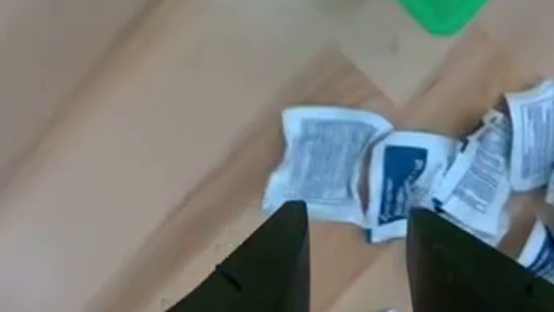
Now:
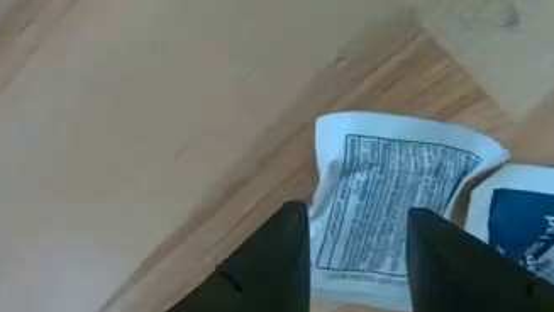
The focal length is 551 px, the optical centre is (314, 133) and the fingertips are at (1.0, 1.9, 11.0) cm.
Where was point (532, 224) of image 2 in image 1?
[407, 165]
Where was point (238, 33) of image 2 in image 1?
[237, 64]
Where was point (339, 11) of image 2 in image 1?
[296, 48]
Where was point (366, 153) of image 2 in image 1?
[313, 129]
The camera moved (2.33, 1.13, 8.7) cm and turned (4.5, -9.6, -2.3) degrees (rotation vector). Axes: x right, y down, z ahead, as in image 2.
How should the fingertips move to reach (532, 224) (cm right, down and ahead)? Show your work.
Match in image 1: (407, 165)
Lens distortion: small, but the shift is too small to rely on once the turn is undone
Depth ~ 13.5 cm
Right of the camera = (x - centre x) * depth / focal length = (532 - 314) * 13.5 / 551 = 5.3 cm
Down from the camera = (y - centre y) * depth / focal length = (224 - 133) * 13.5 / 551 = 2.2 cm
Offset = (right, down, depth) - fingertips = (5.3, 2.2, 13.5) - (1.0, 1.9, 11.0) = (4.3, 0.3, 2.5) cm
If I closed now, would that point be between the fingertips? no
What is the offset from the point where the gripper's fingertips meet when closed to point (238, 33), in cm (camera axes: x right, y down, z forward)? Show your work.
Match in image 1: (237, 64)
Lens distortion: small
Without the rotation = (237, 64) rotated by (-4.5, 9.6, 2.3) degrees = (332, 107)
Shift in x = 332 - 238 = 94 px
Pixels from centre = 332 - 314 = 18 px
Depth = (focal length * move right - pixels from centre * move ahead) / shift = (551 * 2.33 - 18 * 8.7) / 94 = (1283.83 - 156.6) / 94 = 1127.23 / 94 = 12.0 cm
Right of the camera = (x - centre x) * depth / focal length = (238 - 314) * 12.0 / 551 = -1.7 cm
Down from the camera = (y - centre y) * depth / focal length = (33 - 133) * 12.0 / 551 = -2.2 cm
Offset = (right, down, depth) - fingertips = (-1.7, -2.2, 12.0) - (1.0, 1.9, 11.0) = (-2.7, -4.1, 1.0) cm
If I closed now, would that point be between the fingertips? no
